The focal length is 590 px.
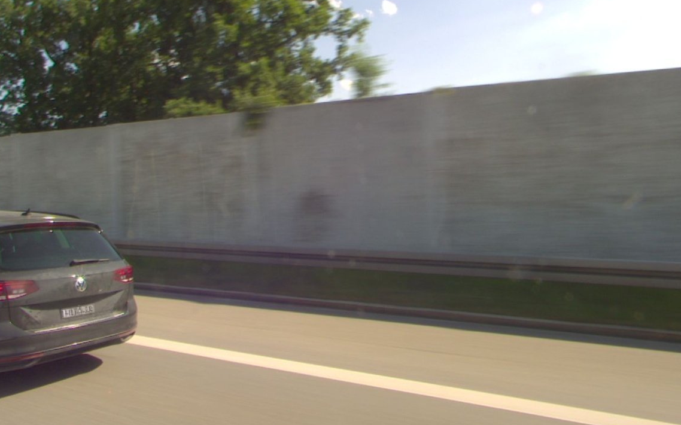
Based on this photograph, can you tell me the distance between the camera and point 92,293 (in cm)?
369

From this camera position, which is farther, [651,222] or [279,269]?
[279,269]

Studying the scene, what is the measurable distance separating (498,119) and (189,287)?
696 cm

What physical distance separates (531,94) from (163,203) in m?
8.21

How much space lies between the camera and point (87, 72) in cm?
4113

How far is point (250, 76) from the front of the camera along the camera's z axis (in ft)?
104

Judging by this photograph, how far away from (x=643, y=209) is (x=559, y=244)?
49.6 inches

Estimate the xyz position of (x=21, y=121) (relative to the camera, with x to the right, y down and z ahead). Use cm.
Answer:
(-2478, -684, 4425)

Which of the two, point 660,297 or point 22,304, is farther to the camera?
point 660,297

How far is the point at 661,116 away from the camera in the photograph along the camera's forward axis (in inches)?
342

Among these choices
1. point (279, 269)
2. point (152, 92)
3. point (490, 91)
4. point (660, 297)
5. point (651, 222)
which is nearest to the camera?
point (660, 297)

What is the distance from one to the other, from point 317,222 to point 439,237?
2.44 metres

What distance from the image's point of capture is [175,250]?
1057cm

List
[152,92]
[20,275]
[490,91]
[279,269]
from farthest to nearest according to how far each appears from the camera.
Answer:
[152,92] → [279,269] → [490,91] → [20,275]

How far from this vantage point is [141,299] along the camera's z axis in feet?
12.4

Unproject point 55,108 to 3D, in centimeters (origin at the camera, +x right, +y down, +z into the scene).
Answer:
(-2539, -891, 5092)

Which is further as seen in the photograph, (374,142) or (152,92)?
(152,92)

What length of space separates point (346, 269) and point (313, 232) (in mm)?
2589

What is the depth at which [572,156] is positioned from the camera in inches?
364

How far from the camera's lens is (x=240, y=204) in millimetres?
12259

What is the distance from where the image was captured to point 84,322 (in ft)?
12.0

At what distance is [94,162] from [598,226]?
37.3 feet

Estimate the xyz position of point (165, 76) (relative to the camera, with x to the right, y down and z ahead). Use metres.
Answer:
(-11.48, -8.56, 37.70)
